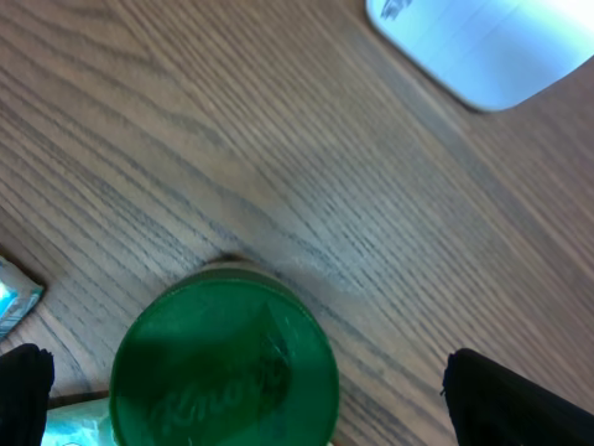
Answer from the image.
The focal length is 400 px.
distance from camera to the spot at (467, 328)	210 mm
distance from camera to the spot at (150, 380)	109 mm
distance from camera to the spot at (593, 397)	217 mm
distance from camera to the spot at (337, 296)	202 mm
distance from camera to the spot at (272, 129)	201 mm
distance from camera to the spot at (51, 222)	185 mm
